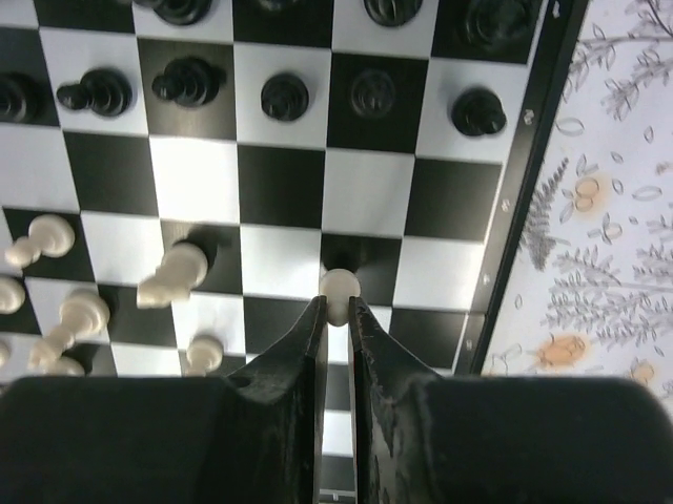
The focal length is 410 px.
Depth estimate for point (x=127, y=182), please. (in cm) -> Maybe 15.3 cm.
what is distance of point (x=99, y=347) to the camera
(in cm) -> 18.9 cm, roughly.
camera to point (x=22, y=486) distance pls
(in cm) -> Around 2.9 cm.
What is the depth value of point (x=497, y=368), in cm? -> 20.8 cm from the camera.
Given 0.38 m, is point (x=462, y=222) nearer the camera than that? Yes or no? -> Yes.
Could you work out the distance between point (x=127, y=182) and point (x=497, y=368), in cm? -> roughly 18.8 cm
